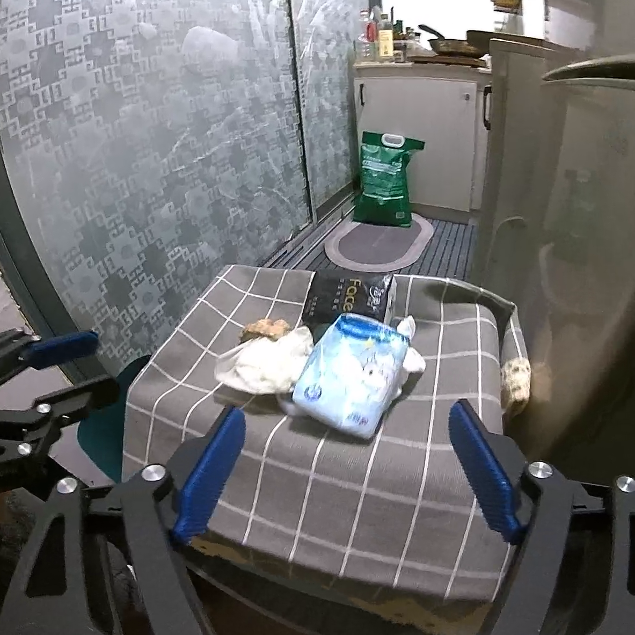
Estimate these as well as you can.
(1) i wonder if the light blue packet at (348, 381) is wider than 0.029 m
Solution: yes
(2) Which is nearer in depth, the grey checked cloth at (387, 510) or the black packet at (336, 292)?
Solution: grey checked cloth
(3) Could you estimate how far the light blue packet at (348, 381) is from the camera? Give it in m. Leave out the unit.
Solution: 0.208
